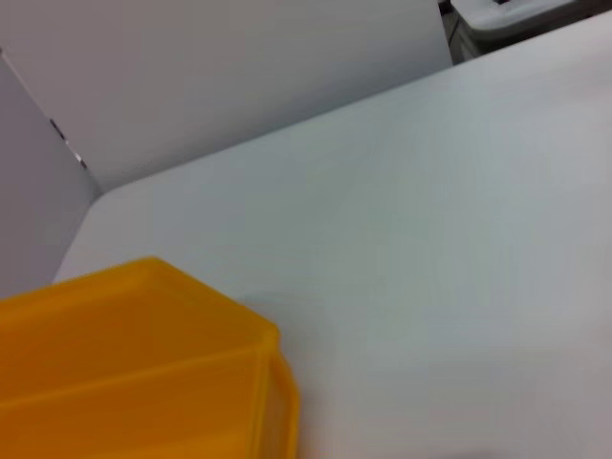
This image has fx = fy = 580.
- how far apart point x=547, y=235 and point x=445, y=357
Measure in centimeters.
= 9.8
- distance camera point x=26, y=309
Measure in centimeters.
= 27.0
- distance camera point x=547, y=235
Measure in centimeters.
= 33.7
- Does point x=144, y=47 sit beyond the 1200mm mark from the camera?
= nope
